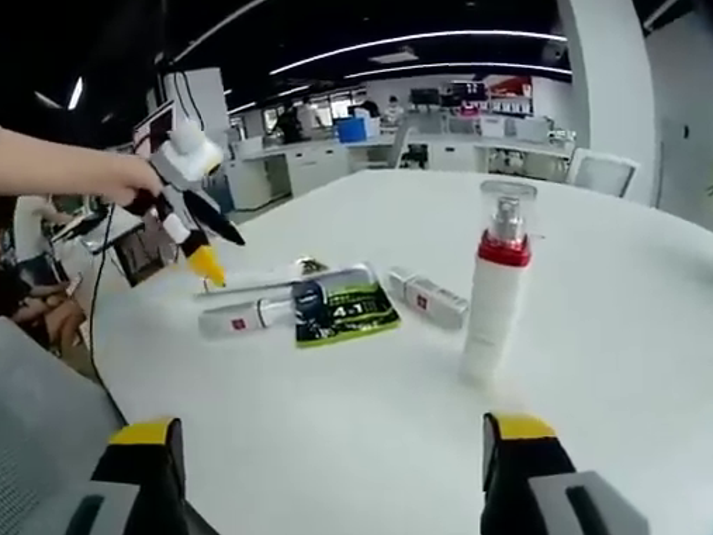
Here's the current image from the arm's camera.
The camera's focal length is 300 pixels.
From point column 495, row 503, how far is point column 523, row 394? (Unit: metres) 0.193 metres
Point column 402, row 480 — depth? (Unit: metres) Around 0.166 metres.
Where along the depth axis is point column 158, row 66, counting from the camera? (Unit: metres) I'd say 0.388 metres.
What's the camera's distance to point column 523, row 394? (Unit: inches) Approximately 8.4 inches.
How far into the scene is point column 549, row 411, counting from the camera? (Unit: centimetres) Estimated at 19.0 centimetres.
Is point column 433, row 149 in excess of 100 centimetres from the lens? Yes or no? yes
